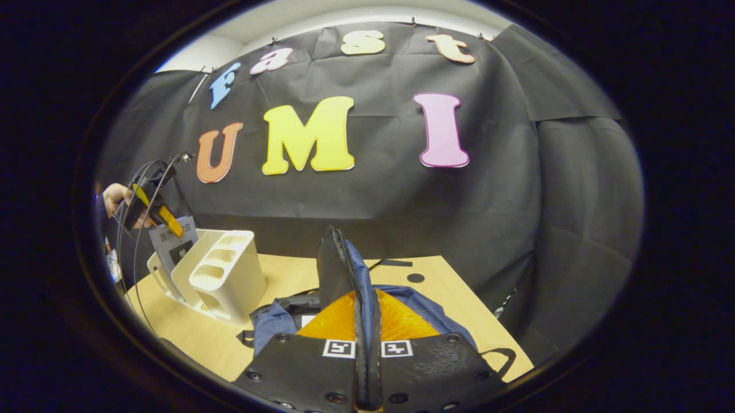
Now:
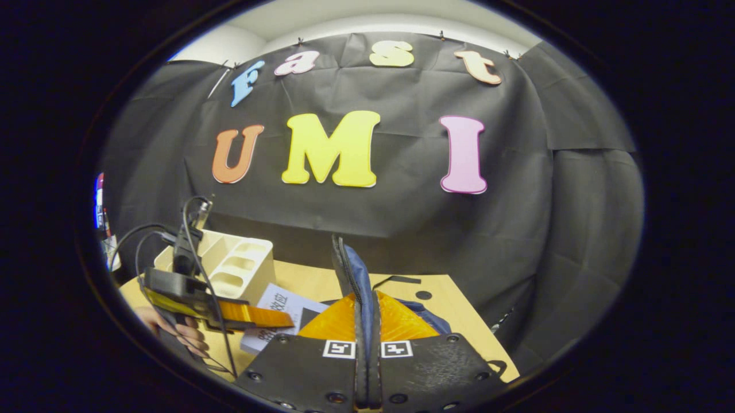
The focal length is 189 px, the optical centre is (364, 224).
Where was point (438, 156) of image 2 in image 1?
[416, 132]
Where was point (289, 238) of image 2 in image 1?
[273, 229]
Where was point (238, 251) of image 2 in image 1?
[222, 244]
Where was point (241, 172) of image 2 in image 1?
[223, 170]
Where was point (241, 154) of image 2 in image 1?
[222, 152]
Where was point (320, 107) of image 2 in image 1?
[294, 98]
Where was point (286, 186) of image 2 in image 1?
[267, 178]
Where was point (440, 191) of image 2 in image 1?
[421, 167]
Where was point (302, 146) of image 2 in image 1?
[280, 137]
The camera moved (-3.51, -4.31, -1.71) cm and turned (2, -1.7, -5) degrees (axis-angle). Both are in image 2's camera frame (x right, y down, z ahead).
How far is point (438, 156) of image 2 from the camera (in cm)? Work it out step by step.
Same point in image 1: (416, 132)
Lens distortion: too large to triangulate
Estimated depth ~ 54.2 cm
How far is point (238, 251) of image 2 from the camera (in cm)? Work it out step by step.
Same point in image 1: (222, 244)
Lens distortion: too large to triangulate
Estimated depth ~ 41.8 cm
